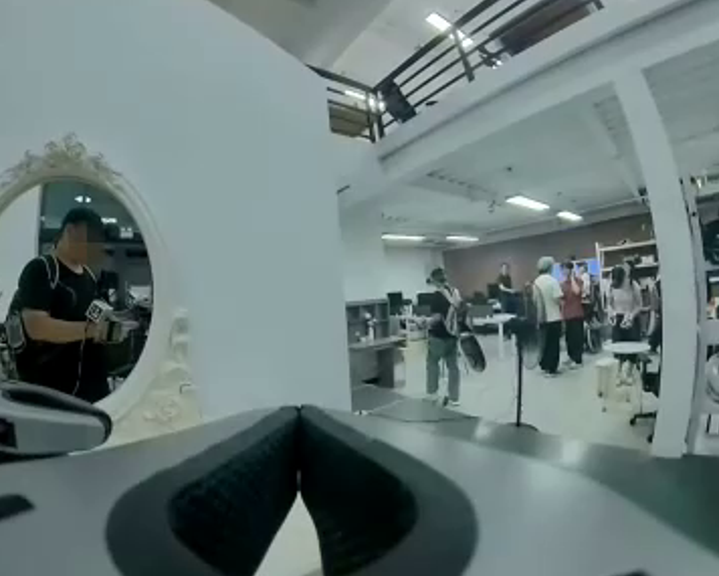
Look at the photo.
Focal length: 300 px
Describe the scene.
A large, bright indoor workspace has several people standing among desks, shelves and equipment, with a railed upper level above. On the left, an oval mirror on a plain wall reflects a person in dark clothes. Dark gripper fingers fill the bottom of the view.
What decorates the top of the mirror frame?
Ornate carved scrollwork
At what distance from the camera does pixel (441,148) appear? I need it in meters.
2.66
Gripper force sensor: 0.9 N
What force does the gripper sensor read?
0.9 N
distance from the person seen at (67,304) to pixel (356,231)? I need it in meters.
4.37
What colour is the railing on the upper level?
The railing is black.
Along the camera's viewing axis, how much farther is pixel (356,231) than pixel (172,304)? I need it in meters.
4.09
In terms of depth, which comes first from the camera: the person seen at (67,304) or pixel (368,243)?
person seen at (67,304)
